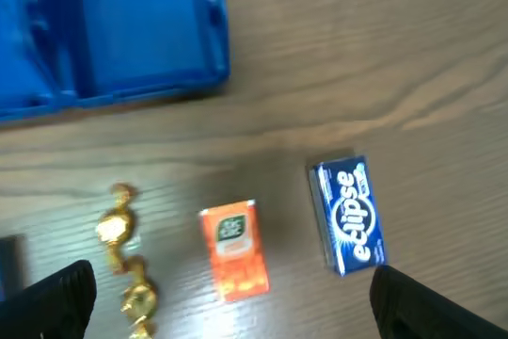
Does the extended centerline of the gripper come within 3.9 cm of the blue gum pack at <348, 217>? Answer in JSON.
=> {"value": false}
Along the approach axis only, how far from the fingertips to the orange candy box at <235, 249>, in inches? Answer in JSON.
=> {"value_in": 3.5}
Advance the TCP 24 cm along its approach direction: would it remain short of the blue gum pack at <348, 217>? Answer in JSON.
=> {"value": false}
